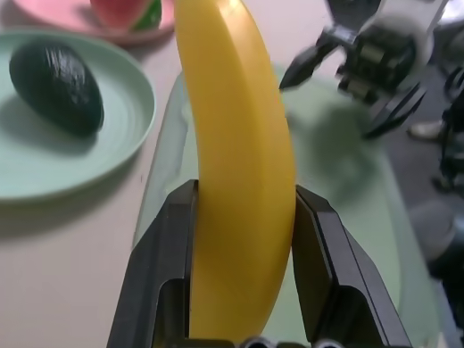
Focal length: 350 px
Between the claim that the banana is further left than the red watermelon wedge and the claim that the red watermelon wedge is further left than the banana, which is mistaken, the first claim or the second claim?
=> the first claim
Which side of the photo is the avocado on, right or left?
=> left
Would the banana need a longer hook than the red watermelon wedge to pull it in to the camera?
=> no
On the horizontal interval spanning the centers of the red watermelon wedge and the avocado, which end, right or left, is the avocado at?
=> left
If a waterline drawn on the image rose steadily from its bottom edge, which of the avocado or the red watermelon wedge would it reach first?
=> the avocado
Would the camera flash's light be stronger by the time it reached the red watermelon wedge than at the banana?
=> no
